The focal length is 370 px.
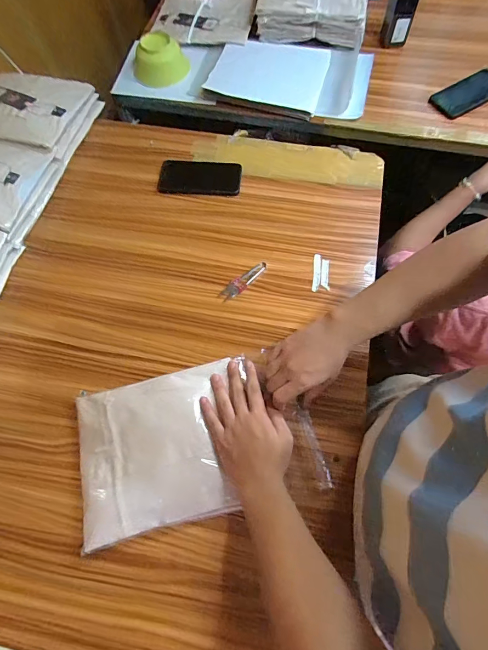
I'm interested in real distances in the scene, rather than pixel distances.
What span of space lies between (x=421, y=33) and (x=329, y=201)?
1.927 feet

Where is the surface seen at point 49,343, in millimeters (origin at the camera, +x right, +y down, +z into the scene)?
(-329, 30, 633)

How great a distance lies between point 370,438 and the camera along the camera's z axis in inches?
19.50

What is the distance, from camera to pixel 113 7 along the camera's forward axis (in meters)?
0.987

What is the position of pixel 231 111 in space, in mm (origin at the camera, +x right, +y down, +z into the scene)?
(-27, -485, 809)

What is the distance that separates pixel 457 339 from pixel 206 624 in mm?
564

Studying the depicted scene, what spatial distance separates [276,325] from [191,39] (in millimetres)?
763

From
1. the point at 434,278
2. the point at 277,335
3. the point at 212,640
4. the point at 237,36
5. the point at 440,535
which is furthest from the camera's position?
the point at 237,36

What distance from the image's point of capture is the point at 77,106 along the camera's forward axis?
764 millimetres

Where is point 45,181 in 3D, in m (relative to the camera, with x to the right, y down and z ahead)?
(-0.391, -0.286, 0.725)

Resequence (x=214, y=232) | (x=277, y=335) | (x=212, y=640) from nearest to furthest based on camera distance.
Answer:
(x=212, y=640), (x=277, y=335), (x=214, y=232)

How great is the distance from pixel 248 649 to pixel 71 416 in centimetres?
39.8

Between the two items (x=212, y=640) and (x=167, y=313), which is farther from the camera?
(x=167, y=313)

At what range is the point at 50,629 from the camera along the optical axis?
1.623 ft

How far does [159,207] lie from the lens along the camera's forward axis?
722 mm

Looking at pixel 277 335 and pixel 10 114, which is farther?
pixel 10 114

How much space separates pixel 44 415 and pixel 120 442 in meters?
0.148

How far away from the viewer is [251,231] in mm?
698

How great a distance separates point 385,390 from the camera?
66.4 centimetres

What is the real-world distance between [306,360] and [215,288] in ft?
0.780

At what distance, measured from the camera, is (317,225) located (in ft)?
2.287

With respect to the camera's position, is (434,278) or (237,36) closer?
(434,278)

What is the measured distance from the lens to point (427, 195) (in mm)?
919
